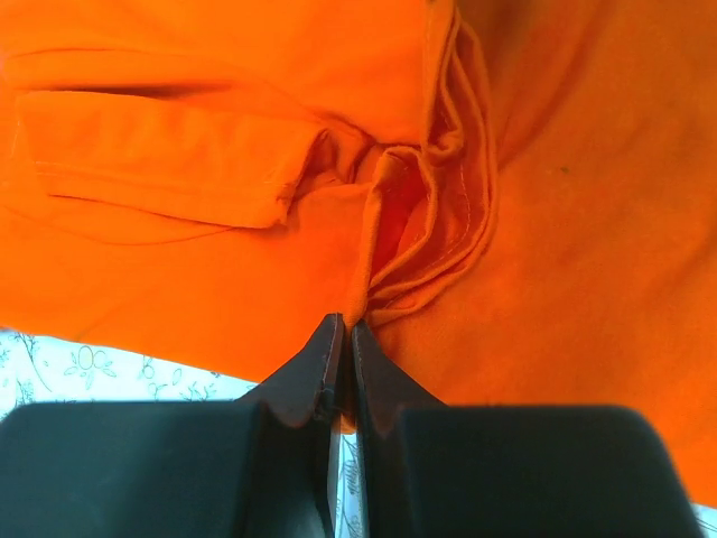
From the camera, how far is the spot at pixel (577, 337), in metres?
about 0.17 metres
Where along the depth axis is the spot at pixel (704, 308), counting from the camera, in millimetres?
about 157 millimetres
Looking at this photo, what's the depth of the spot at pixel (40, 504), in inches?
about 1 inch
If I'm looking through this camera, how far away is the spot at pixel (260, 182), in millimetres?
about 186 millimetres
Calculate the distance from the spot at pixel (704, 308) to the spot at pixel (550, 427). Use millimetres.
about 168 millimetres
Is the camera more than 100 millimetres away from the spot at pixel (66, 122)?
yes
